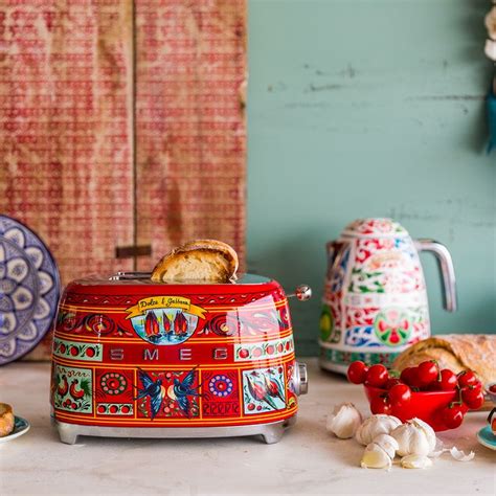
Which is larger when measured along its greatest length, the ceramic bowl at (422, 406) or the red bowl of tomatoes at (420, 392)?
the red bowl of tomatoes
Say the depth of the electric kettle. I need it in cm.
200 centimetres
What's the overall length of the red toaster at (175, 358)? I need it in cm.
30 centimetres
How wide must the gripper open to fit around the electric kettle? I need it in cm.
23 centimetres
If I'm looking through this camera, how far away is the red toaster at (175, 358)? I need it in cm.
162 centimetres
